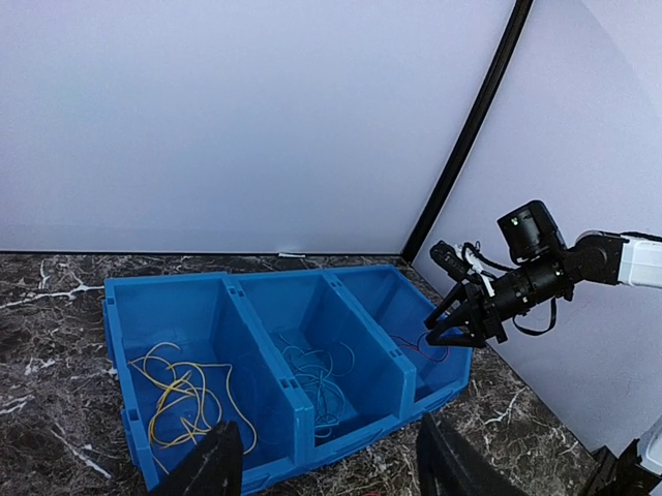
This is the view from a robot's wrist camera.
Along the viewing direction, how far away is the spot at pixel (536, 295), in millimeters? 384 mm
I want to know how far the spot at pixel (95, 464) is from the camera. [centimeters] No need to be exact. 26 cm
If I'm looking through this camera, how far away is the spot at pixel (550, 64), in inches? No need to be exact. 25 in
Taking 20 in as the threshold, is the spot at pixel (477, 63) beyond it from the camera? yes
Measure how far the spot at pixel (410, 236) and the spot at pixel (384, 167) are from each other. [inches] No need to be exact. 10 in
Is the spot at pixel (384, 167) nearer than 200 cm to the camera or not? yes
